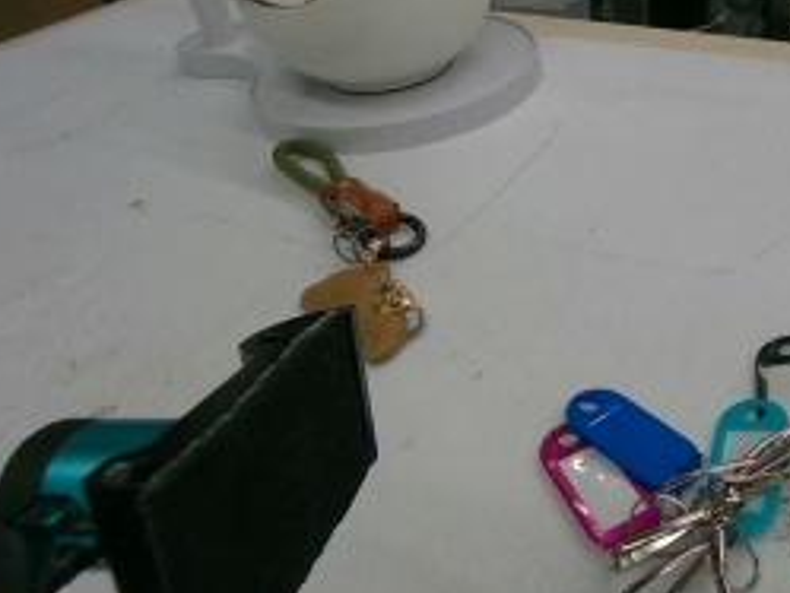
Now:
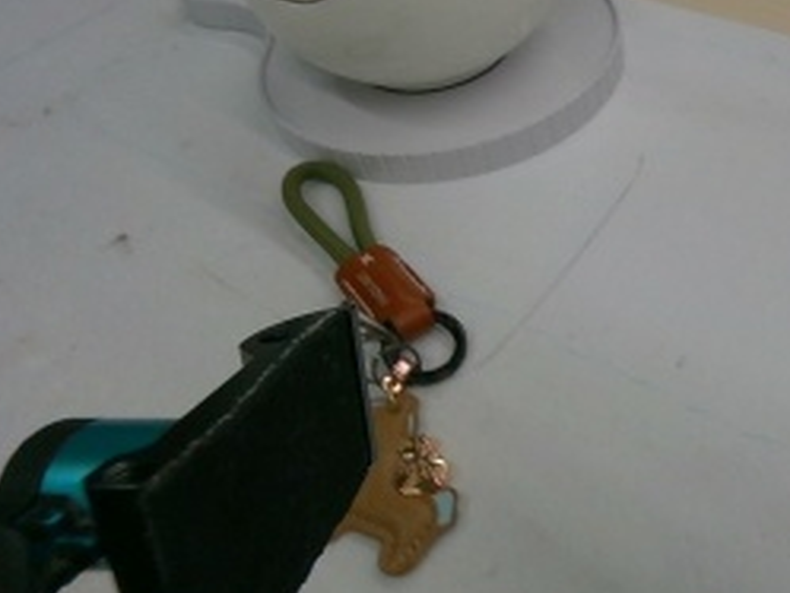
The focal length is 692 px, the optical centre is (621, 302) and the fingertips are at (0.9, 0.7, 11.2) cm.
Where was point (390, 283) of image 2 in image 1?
[365, 196]
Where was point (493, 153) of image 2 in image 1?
[442, 124]
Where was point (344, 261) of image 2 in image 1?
[325, 190]
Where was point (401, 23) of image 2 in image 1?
[368, 28]
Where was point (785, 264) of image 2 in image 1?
[669, 172]
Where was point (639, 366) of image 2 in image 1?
[560, 234]
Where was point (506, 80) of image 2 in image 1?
[449, 81]
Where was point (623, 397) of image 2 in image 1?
[548, 252]
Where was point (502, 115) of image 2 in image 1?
[448, 98]
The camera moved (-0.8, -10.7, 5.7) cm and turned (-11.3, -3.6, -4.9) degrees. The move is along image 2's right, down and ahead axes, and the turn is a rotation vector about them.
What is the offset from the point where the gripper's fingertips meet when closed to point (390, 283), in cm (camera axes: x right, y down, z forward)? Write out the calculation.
Same point in image 1: (365, 196)
Lens distortion: small
With the camera's turn undone = (365, 196) rotated by (11.3, 3.6, 4.9) degrees = (417, 33)
Parallax in y = 33 - 283 = -250 px
Pixels from centre = 33 - 302 = -269 px
Depth = (focal length * move down - pixels from centre * move ahead) / parallax = (692 * (-10.7) - (-269) * 5.7) / (-250) = (-7404.4 - (-1533.3)) / (-250) = -5871.1 / (-250) = 23.5 cm
Right of the camera = (x - centre x) * depth / focal length = (390 - 621) * 23.5 / 692 = -7.8 cm
Down from the camera = (y - centre y) * depth / focal length = (283 - 302) * 23.5 / 692 = -0.6 cm
From the fingertips = (right, down, depth) - fingertips = (-7.8, -0.6, 23.5) - (0.9, 0.7, 11.2) = (-8.7, -1.3, 12.3) cm
Between the fingers? no
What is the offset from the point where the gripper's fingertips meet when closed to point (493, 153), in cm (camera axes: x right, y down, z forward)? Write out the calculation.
Same point in image 1: (442, 124)
Lens distortion: small
With the camera's turn undone = (442, 124) rotated by (11.3, 3.6, 4.9) degrees = (499, -42)
Parallax in y = -42 - 153 = -195 px
Pixels from centre = -42 - 302 = -344 px
Depth = (focal length * move down - pixels from centre * move ahead) / parallax = (692 * (-10.7) - (-344) * 5.7) / (-195) = (-7404.4 - (-1960.8)) / (-195) = -5443.6 / (-195) = 27.9 cm
Right of the camera = (x - centre x) * depth / focal length = (493 - 621) * 27.9 / 692 = -5.2 cm
Down from the camera = (y - centre y) * depth / focal length = (153 - 302) * 27.9 / 692 = -6.0 cm
From the fingertips = (right, down, depth) - fingertips = (-5.2, -6.0, 27.9) - (0.9, 0.7, 11.2) = (-6.1, -6.7, 16.7) cm
Between the fingers? no
